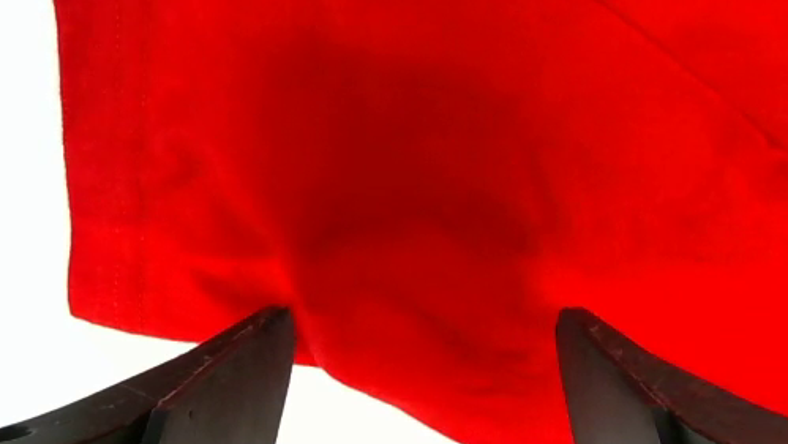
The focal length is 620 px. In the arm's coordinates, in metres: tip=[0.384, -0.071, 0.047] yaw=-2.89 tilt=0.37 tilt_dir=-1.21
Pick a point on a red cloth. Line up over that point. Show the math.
Red cloth: at (427, 105)
Spot straight below the gripper: (429, 260)
Error right in the image ≈ 0.000 m
Error up in the image ≈ 0.044 m
Image right, in the arm's axes = (cos(yaw), sin(yaw)) = (cos(-2.89), sin(-2.89)) = (-0.969, -0.249)
Image up, in the arm's axes = (-sin(yaw), cos(yaw)) = (0.249, -0.969)
Move = error right × image right + error up × image up = 0.000 × (-0.969, -0.249) + 0.044 × (0.249, -0.969) = (0.011, -0.043) m
Target = tip + move = (0.384, -0.071) + (0.011, -0.043) = (0.395, -0.114) m
Length of the move = √(0.011² + (-0.043)²) = 0.044 m
Lined up to begin with (within 0.02 m)? 0.044 ≥ 0.02, so no
